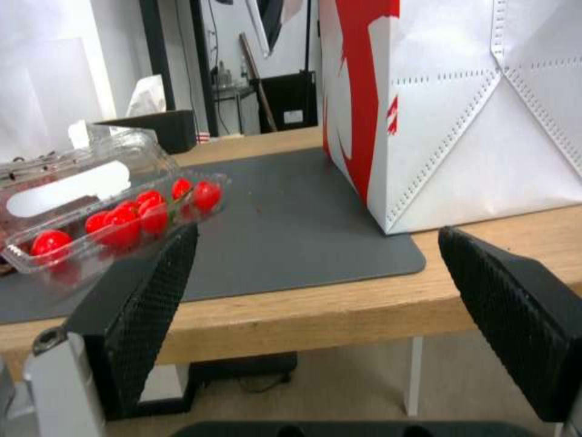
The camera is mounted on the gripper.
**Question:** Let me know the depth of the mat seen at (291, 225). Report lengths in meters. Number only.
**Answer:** 0.299

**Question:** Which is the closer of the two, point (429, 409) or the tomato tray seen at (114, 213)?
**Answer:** tomato tray seen at (114, 213)

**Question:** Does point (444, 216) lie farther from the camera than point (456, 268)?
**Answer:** Yep

